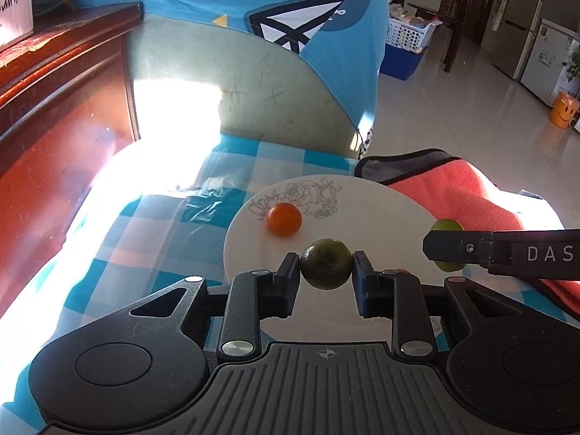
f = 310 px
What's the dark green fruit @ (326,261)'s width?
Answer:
2.5 centimeters
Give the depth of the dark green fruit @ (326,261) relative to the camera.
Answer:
14.0 centimeters
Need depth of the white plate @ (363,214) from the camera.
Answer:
30.5 centimeters
